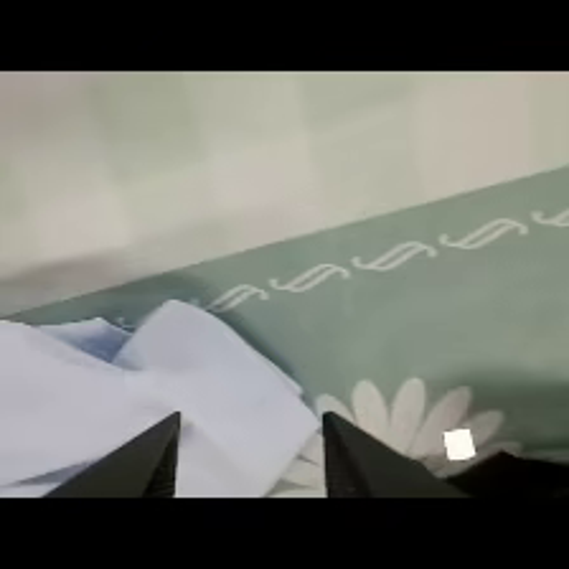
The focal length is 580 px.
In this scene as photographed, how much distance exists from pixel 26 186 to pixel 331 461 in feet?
0.563

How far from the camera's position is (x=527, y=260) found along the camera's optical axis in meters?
0.237

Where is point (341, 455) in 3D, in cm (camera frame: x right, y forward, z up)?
(2.8, 17.1, -4.1)

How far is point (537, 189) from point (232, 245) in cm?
12.3

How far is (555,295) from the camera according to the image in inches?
9.53

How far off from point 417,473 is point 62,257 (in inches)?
7.22

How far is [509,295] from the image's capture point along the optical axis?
244 mm

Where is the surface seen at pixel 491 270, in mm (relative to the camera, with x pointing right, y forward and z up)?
(101, 241, 19)

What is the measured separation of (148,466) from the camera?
150 mm

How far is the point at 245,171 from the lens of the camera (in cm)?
23.8

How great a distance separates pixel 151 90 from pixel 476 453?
21.6 cm

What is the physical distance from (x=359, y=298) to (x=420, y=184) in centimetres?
5.3

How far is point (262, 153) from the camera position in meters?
0.234

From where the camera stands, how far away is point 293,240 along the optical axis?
0.806 feet

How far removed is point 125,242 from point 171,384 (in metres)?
0.068

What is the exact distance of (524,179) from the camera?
8.89 inches

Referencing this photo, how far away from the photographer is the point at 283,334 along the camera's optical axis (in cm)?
26.2

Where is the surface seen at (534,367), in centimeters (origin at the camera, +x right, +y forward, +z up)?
(12.6, 25.5, -2.2)
